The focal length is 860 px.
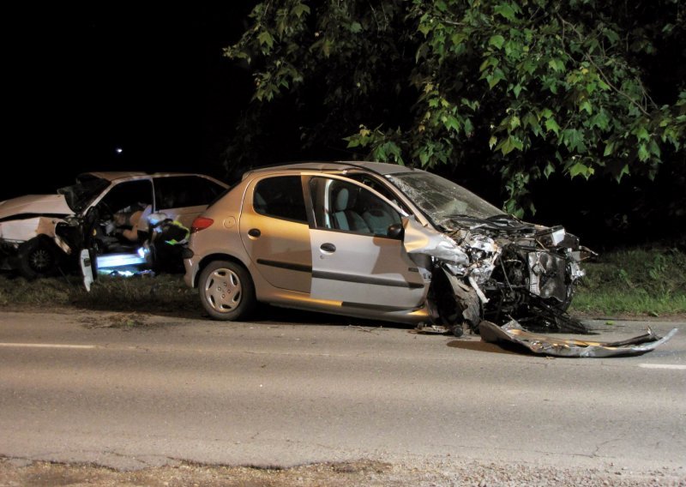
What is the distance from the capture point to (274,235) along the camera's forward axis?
9.09 meters

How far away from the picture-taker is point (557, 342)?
763cm

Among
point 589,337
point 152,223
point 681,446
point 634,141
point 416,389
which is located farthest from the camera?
point 152,223

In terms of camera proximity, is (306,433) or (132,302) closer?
(306,433)

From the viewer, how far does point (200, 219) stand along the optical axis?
9.63 meters

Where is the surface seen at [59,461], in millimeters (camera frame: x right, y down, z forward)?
(-1737, 1337, 5242)

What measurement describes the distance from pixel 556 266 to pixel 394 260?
1.55 m

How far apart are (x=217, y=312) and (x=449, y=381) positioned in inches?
144

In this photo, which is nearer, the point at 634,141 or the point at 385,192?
the point at 385,192

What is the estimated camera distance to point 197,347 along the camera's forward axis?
8.28 m

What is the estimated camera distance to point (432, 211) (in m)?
8.80

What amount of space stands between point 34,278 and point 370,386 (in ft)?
25.7

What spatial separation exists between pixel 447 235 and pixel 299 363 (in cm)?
196

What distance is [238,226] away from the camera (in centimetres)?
931

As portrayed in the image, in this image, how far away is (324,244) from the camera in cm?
879

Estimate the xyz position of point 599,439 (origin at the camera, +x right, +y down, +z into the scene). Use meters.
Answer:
(1.60, 1.22, 5.33)

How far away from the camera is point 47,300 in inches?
452

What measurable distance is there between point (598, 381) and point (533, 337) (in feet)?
3.97

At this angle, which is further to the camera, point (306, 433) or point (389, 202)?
point (389, 202)

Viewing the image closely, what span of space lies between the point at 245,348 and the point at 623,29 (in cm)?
736

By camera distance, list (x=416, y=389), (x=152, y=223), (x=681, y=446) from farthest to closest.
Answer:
(x=152, y=223), (x=416, y=389), (x=681, y=446)

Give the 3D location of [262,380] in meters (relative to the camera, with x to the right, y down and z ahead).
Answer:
(-0.66, 1.12, 7.01)

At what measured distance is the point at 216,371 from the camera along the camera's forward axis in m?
7.32
